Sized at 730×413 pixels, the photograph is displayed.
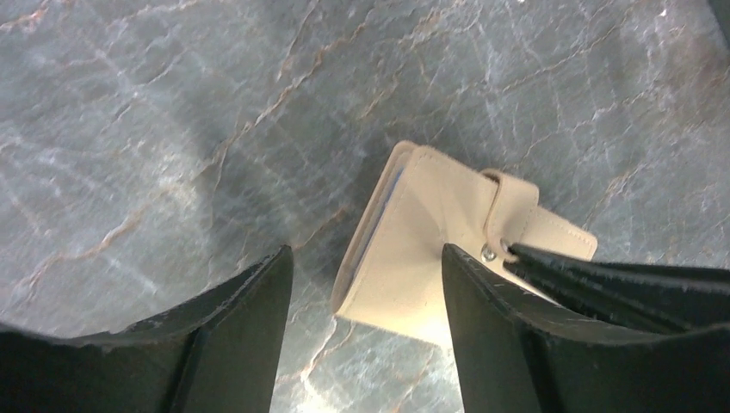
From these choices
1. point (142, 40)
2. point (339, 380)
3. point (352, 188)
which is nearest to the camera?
point (142, 40)

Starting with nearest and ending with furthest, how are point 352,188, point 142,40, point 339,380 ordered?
1. point 142,40
2. point 352,188
3. point 339,380

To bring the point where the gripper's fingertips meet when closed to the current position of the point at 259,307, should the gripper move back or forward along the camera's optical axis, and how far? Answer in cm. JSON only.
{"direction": "back", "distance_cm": 4.3}

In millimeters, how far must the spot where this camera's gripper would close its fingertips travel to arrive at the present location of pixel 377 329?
46

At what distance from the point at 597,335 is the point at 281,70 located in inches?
4.92

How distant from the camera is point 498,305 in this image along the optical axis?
8.7 centimetres

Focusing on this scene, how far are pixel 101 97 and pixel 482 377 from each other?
14.7cm

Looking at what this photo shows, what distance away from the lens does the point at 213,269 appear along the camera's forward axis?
0.482 feet

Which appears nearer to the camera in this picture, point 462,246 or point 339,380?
point 462,246

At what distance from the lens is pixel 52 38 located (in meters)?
0.116

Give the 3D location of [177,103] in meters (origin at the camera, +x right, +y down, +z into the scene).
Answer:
(-0.068, -0.036, 0.129)

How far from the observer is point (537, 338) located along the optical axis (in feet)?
0.220

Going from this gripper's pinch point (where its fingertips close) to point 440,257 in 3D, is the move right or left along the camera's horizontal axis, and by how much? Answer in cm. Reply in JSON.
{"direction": "right", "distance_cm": 3.1}

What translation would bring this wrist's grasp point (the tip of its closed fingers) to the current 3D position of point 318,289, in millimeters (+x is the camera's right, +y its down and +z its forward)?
(-20, 17, 12)

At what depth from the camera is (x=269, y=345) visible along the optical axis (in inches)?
4.54

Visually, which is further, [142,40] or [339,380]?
[339,380]

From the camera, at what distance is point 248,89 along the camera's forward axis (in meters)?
0.134

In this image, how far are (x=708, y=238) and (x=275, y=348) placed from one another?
256 millimetres

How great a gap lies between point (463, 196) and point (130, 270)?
0.429 feet

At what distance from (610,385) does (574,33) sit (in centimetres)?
16.3

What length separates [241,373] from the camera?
92 mm

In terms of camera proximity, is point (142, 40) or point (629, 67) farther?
point (629, 67)

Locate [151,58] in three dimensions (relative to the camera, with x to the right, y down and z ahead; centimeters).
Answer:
(-7.4, -5.0, 12.4)

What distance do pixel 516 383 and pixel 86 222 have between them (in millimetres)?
145

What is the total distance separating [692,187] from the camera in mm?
207

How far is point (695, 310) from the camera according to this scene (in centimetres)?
9.6

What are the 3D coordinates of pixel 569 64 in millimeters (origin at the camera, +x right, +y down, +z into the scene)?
(90, -65, 167)
